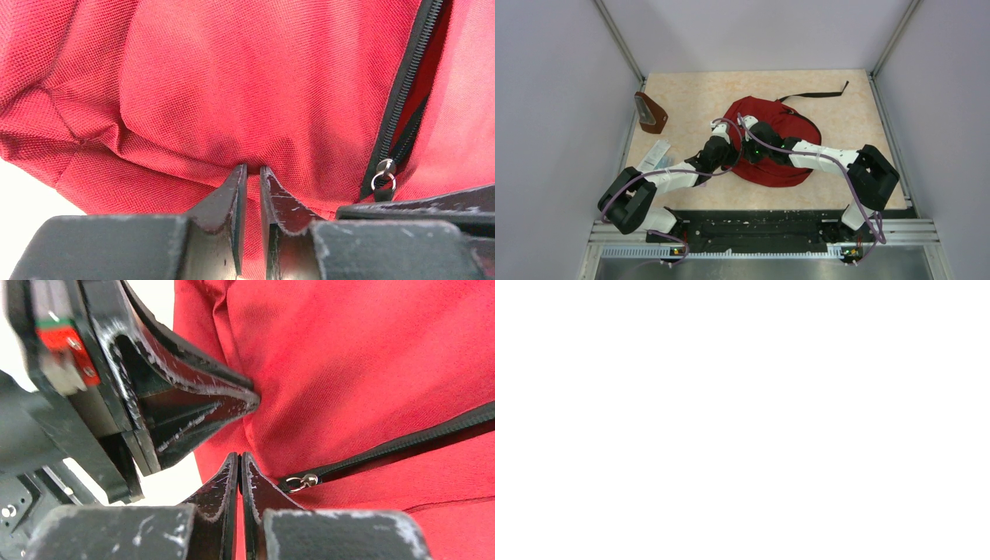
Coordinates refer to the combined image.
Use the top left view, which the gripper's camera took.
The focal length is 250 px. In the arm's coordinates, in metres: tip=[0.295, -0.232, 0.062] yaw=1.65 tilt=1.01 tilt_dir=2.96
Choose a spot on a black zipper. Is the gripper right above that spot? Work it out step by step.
Black zipper: at (402, 88)
Spot straight below the gripper: (252, 172)
Gap right in the picture ≈ 0.063 m
Gap up in the picture ≈ 0.044 m
Picture right, in the arm's axes = (cos(yaw), sin(yaw)) = (cos(1.65), sin(1.65)) = (-0.079, 0.997)
Picture up, in the arm's axes = (-sin(yaw), cos(yaw)) = (-0.997, -0.079)
Move = gap right × picture right + gap up × picture up = 0.063 × (-0.079, 0.997) + 0.044 × (-0.997, -0.079) = (-0.049, 0.059) m
Target = tip + move = (0.295, -0.232) + (-0.049, 0.059) = (0.246, -0.173) m
Distance to move = √((-0.049)² + 0.059²) = 0.077 m
Lined up (within 0.02 m)? 0.077 ≥ 0.02, so no
